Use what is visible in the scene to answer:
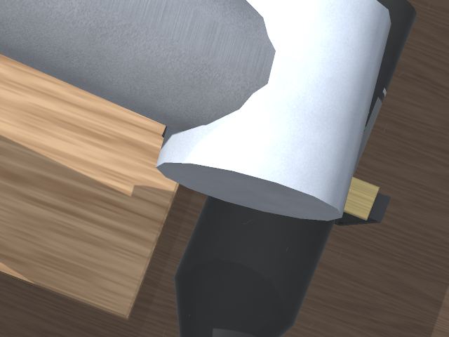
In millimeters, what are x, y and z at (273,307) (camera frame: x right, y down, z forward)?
(32, 90, 905)

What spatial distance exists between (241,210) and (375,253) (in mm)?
959

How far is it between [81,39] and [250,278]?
1.222 feet

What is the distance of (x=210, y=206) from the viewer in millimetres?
930

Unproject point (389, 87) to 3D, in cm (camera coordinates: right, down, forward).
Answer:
(22.5, -11.0, 188.6)

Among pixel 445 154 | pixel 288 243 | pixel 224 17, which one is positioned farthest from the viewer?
pixel 445 154

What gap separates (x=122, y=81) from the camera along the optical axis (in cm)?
57.6

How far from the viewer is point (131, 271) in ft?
3.396

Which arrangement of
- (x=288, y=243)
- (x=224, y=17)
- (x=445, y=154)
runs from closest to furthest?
(x=224, y=17) < (x=288, y=243) < (x=445, y=154)

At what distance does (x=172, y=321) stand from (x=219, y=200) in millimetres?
915

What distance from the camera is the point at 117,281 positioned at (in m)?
1.033

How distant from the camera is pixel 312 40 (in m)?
0.604

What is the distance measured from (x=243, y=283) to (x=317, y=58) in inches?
12.62

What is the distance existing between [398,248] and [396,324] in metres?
0.100

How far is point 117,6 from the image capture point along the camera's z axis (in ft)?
1.828

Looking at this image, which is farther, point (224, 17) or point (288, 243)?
point (288, 243)

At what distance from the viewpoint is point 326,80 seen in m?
0.606

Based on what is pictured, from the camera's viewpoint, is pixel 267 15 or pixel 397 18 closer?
pixel 267 15

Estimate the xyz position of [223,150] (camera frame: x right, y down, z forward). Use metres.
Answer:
(0.000, -0.008, 0.597)

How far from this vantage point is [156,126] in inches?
41.53

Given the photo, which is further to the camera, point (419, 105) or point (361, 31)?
point (419, 105)

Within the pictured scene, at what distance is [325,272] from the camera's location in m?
1.839

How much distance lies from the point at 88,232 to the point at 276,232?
0.625 feet
